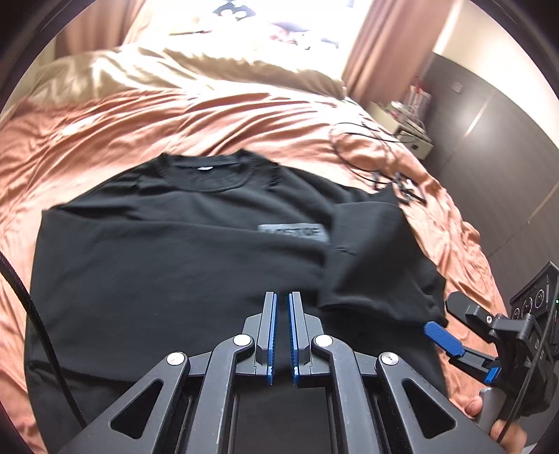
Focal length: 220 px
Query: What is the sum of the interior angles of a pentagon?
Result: The interior angles of a pentagon add up to 540 degrees.
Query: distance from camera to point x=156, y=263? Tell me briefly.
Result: Estimated at 22.5 cm.
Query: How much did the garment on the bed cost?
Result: Can't tell from the photo
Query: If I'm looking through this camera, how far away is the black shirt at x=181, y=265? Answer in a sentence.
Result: It's roughly 23.3 cm from the lens.
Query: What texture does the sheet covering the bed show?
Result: Wrinkled, with many creases
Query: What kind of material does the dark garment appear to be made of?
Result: Soft fabric
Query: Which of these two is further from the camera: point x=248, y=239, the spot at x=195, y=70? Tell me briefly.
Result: The spot at x=195, y=70, I'd say.
